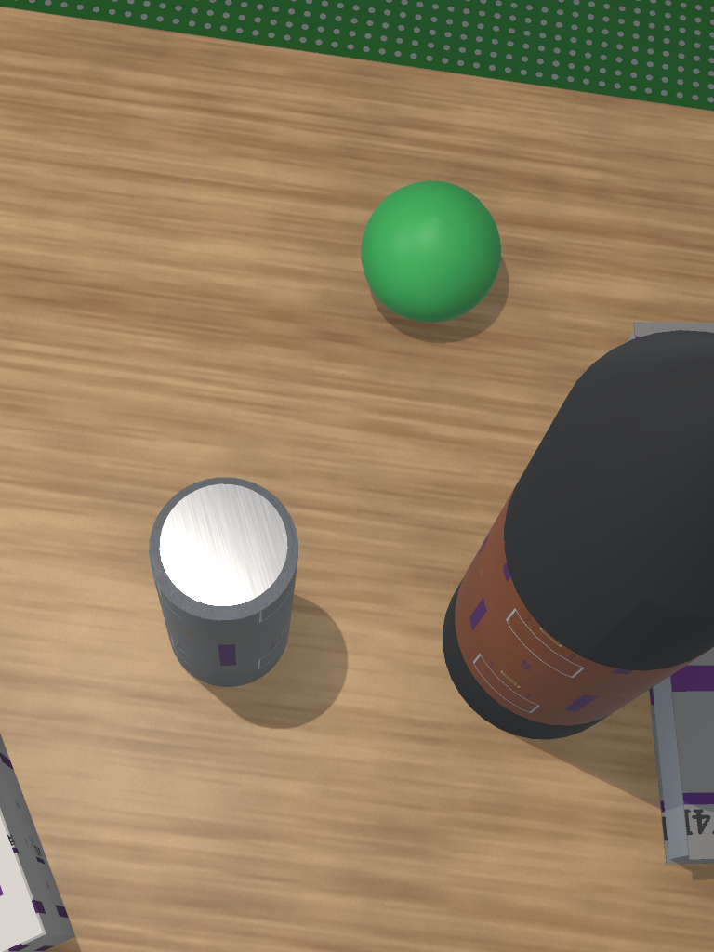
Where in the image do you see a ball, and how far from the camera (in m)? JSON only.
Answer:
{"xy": [430, 251], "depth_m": 0.597}

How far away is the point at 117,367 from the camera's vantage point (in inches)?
24.97

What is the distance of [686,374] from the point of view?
346 mm

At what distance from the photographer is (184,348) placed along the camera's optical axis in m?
0.640

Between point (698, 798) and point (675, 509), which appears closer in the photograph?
point (675, 509)

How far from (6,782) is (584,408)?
288 millimetres

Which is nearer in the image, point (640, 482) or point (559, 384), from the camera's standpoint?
point (640, 482)

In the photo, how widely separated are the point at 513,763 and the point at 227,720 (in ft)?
0.417

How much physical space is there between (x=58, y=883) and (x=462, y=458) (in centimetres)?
26.1

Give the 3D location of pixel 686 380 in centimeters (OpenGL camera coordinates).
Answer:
(8.5, 2.5, -34.4)

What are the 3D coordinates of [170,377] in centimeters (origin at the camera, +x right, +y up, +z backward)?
(-8.9, 4.7, -63.4)

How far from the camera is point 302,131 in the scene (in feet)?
2.249

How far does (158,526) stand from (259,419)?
0.546 feet

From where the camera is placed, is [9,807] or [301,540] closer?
[9,807]

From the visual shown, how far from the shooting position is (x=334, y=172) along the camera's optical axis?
67.9 cm

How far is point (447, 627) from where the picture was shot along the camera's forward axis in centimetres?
58.7

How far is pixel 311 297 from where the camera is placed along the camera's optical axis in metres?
0.654

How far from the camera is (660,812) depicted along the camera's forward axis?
58.3 cm
